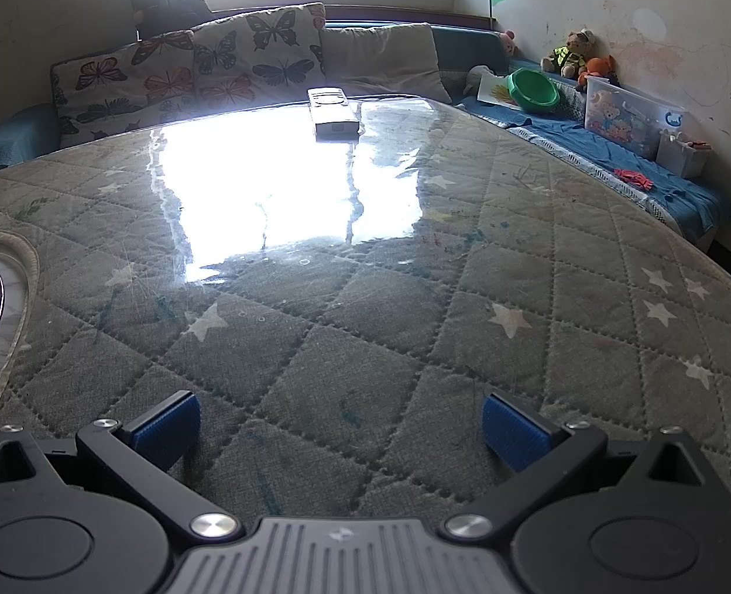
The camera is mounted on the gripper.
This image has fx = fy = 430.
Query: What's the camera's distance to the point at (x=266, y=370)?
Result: 17.0 centimetres
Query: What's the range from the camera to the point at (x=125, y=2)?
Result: 134.8 centimetres
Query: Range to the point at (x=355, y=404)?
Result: 15.9 centimetres
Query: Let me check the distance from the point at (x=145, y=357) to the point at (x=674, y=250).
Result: 34.9 centimetres
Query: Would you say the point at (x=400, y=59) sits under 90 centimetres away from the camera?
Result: No
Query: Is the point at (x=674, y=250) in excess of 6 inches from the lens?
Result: Yes
